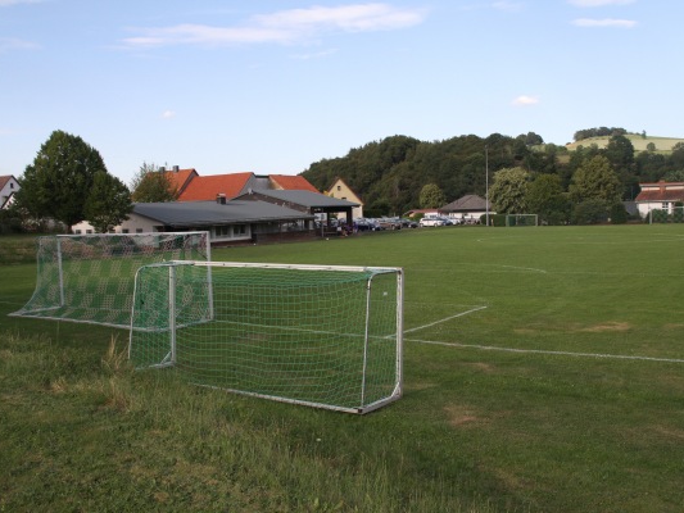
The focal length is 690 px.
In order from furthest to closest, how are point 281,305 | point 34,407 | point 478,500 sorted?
point 281,305, point 34,407, point 478,500

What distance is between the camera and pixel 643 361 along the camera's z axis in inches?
390

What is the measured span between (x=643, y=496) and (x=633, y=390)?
3.25 metres

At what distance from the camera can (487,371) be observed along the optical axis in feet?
31.5

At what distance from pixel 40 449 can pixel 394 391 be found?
13.8 feet

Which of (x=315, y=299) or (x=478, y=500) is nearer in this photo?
(x=478, y=500)

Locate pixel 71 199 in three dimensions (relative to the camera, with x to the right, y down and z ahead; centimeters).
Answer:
(-1960, -413, 5067)

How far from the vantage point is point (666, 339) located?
37.7 ft

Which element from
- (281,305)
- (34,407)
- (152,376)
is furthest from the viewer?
(281,305)

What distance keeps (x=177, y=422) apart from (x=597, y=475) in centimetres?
353

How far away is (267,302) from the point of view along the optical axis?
52.7ft

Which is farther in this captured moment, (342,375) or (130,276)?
(130,276)

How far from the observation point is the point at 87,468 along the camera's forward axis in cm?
496

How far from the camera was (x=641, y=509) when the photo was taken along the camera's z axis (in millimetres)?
5137

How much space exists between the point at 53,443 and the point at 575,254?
91.2 feet

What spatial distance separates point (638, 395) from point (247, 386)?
15.7 ft

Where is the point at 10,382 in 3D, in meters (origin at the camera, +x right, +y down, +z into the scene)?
(-3.39, 1.30, 7.18)

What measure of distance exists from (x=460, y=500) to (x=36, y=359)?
17.6 feet

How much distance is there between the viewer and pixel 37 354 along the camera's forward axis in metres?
8.30

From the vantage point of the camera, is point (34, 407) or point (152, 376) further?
point (152, 376)

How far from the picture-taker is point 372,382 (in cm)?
895

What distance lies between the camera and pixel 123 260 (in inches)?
700

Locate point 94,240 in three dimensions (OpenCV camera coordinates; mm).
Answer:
(-6718, -434, 18978)
